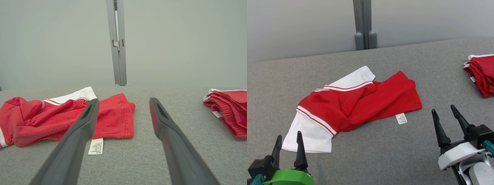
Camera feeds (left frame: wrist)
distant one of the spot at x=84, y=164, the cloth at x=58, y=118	cloth at x=58, y=118
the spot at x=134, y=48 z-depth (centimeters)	68.7
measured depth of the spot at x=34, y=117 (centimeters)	28.6
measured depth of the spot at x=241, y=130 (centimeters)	22.7
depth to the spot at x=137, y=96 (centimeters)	39.6
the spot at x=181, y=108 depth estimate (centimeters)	33.0
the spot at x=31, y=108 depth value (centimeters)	29.4
